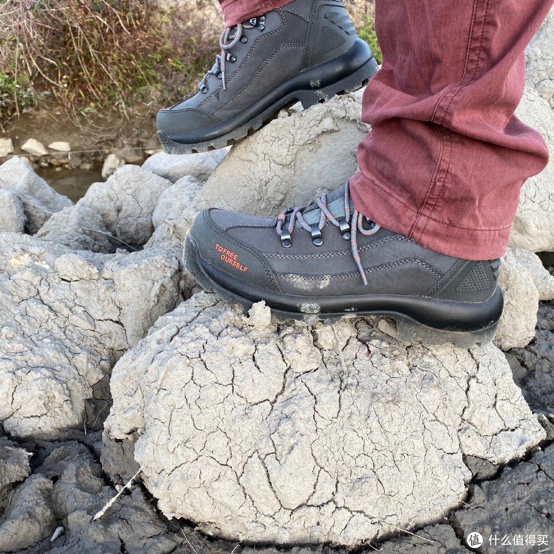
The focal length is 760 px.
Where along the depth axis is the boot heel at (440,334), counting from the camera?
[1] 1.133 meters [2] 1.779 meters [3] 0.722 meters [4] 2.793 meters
3

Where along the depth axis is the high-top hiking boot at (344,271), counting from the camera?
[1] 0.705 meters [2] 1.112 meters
1

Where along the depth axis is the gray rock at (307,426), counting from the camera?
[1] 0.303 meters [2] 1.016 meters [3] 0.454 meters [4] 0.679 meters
4

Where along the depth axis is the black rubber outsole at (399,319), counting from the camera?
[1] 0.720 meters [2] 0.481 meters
1

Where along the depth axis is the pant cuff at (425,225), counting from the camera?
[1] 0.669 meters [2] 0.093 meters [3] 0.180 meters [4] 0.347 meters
1

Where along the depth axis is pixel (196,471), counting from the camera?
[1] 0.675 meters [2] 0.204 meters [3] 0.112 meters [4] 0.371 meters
1

